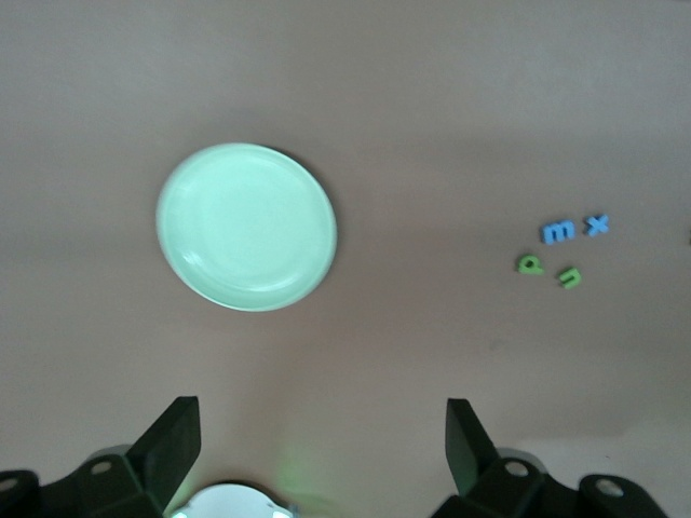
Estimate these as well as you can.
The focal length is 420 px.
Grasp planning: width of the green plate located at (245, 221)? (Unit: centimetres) ~20.3 centimetres
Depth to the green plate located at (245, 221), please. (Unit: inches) ~19.7 inches
